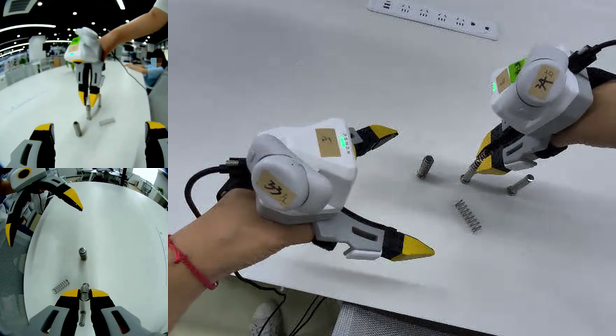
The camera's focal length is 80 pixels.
<question>Report the depth value at the bare pin @ 107,121. Measure in cm.</question>
<answer>24 cm</answer>
<question>Please report how much more distance separates the camera from the point at 153,63 than from the point at 32,97. Measure in cm.</question>
<answer>36 cm</answer>
<question>How much distance separates the camera from the seated person @ 153,70? Measure in cm.</question>
<answer>69 cm</answer>
<question>closer to camera: the point at 101,82 or the point at 41,67?</question>
<answer>the point at 101,82</answer>
<question>Depth difference? the point at 106,66 vs. the point at 70,92. Measure in cm.</question>
<answer>69 cm</answer>
<question>What is the depth value of the point at 146,105? Measure in cm.</question>
<answer>28 cm</answer>
